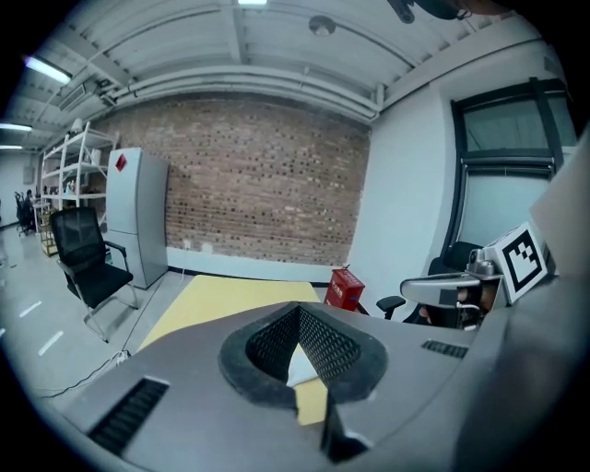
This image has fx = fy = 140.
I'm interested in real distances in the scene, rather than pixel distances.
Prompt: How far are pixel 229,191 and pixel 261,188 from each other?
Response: 0.38 m

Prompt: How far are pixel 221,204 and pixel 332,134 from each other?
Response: 1.66 m

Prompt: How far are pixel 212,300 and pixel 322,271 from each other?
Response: 1.71 m

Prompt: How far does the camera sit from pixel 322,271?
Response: 1.99 m

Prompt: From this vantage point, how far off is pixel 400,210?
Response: 1.19 m

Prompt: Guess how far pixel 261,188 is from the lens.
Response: 1.57 m

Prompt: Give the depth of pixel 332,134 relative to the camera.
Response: 1.56 m

